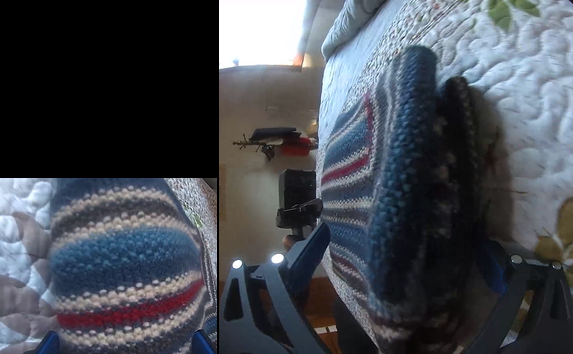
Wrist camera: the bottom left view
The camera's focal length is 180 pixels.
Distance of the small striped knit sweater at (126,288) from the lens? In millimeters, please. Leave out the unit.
85

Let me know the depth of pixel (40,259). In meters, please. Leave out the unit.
0.122

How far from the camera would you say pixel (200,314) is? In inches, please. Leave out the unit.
4.6

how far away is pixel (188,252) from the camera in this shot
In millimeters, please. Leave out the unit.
106

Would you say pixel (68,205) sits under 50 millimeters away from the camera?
no

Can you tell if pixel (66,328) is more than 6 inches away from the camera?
no

